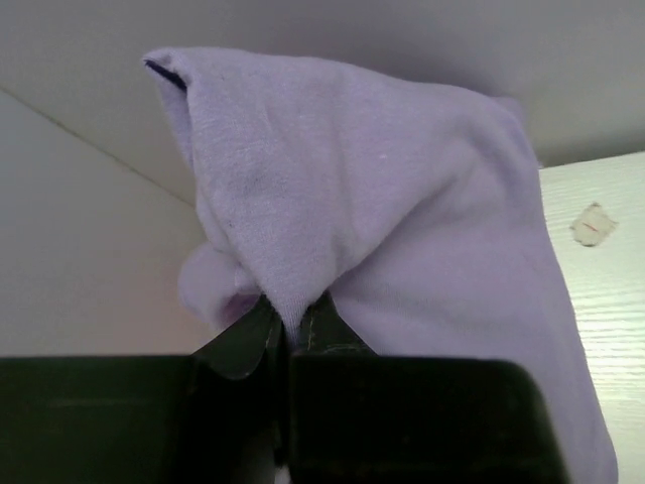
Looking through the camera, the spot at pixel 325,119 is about 15.8 centimeters away.
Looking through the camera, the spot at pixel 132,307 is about 28.5 centimeters away.
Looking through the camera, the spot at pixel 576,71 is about 21.6 centimeters away.
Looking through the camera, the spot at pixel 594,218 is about 27.9 centimeters away.
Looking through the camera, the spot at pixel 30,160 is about 22.8 centimeters away.
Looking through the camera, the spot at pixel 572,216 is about 28.4 centimeters away.
